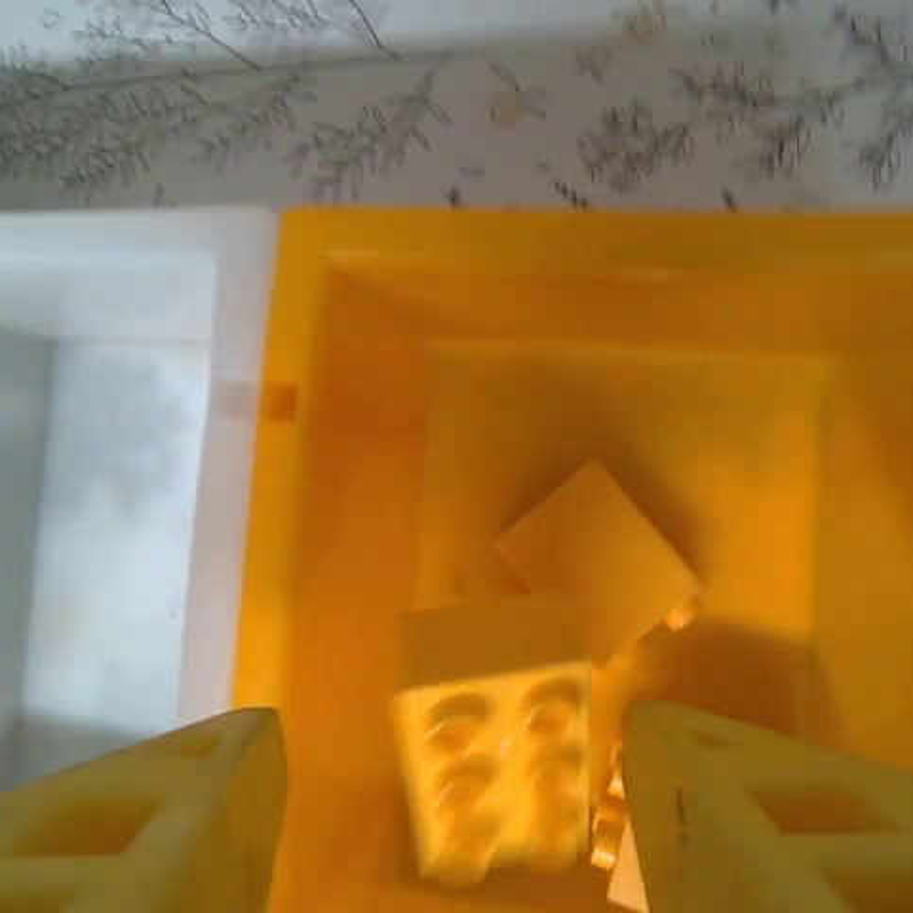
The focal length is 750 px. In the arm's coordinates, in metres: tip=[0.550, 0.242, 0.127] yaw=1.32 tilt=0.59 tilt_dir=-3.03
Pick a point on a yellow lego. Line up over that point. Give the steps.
Yellow lego: at (584, 546)
Going straight down, the gripper lands at: (539, 637)
Error right in the image ≈ 0.013 m
Error up in the image ≈ 0.023 m
Image right, in the arm's axes = (cos(yaw), sin(yaw)) = (cos(1.32), sin(1.32)) = (0.248, 0.969)
Image up, in the arm's axes = (-sin(yaw), cos(yaw)) = (-0.969, 0.248)
Move = error right × image right + error up × image up = 0.013 × (0.248, 0.969) + 0.023 × (-0.969, 0.248) = (-0.019, 0.018) m
Goal = tip + move = (0.550, 0.242) + (-0.019, 0.018) = (0.531, 0.260) m
Length of the move = √((-0.019)² + 0.018²) = 0.026 m
Lined up before moving (within 0.02 m)? 0.026 ≥ 0.02, so no
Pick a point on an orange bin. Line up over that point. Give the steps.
Orange bin: at (813, 390)
Going straight down, the gripper lands at: (539, 637)
Error right in the image ≈ 0.068 m
Error up in the image ≈ 0.060 m
Image right, in the arm's axes = (cos(yaw), sin(yaw)) = (cos(1.32), sin(1.32)) = (0.248, 0.969)
Image up, in the arm's axes = (-sin(yaw), cos(yaw)) = (-0.969, 0.248)
Move = error right × image right + error up × image up = 0.068 × (0.248, 0.969) + 0.060 × (-0.969, 0.248) = (-0.041, 0.081) m
Goal = tip + move = (0.550, 0.242) + (-0.041, 0.081) = (0.509, 0.323) m
Length of the move = √((-0.041)² + 0.081²) = 0.091 m
Lined up before moving (within 0.02 m)? 0.091 ≥ 0.02, so no
